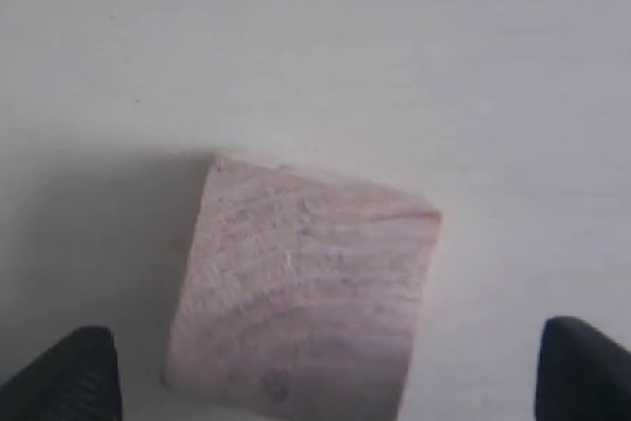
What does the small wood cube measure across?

3.9 cm

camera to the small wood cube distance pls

11.5 cm

